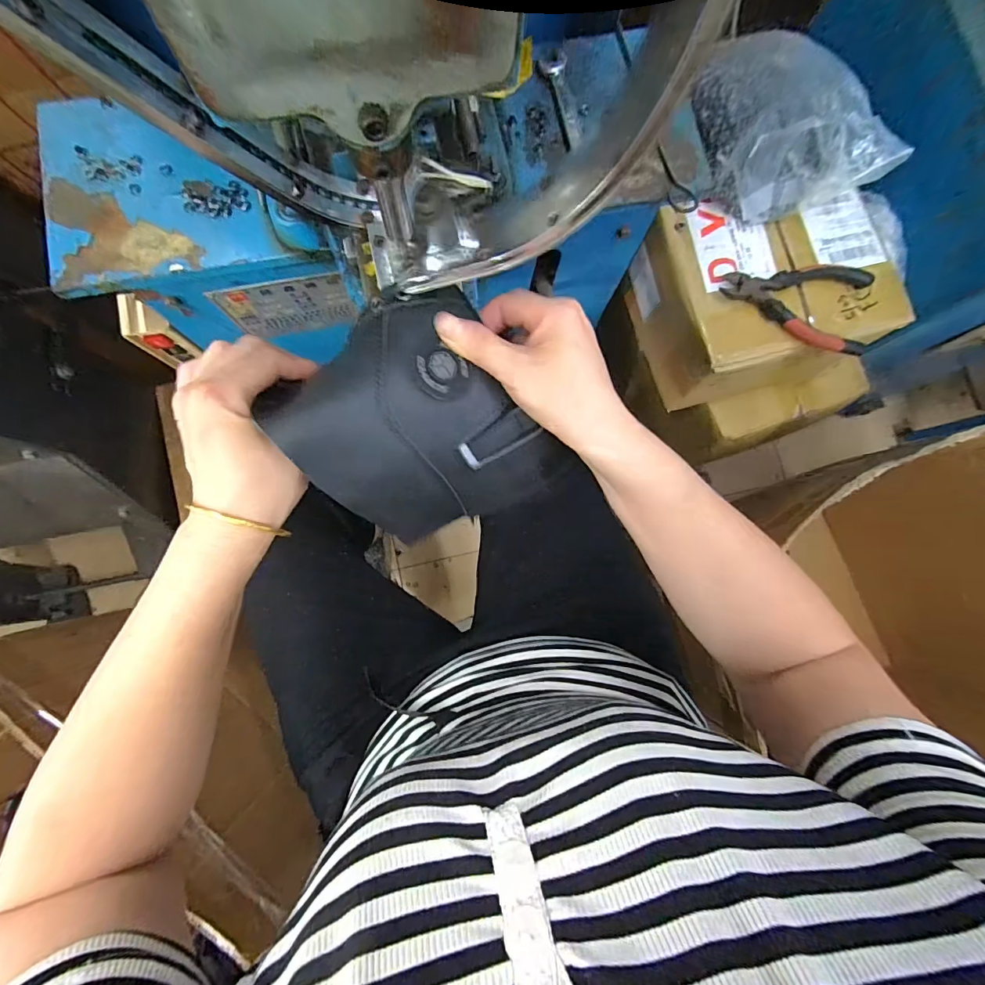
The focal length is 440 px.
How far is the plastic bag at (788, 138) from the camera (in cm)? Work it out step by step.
Edge pixels: (711, 199), (892, 131)
Physical size ~ 19.4 cm
Size in the image = sqrt((892 - 711)**2 + (199 - 131)**2) = 193 px
Distance = focal length * physical size / size in the image = 440 * 19.4 / 193 = 44.2 cm
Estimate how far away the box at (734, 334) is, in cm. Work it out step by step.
Edge pixels: (631, 321), (884, 245)
Physical size ~ 30.8 cm
Size in the image = sqrt((884 - 631)**2 + (321 - 245)**2) = 264 px
Distance = focal length * physical size / size in the image = 440 * 30.8 / 264 = 51.3 cm
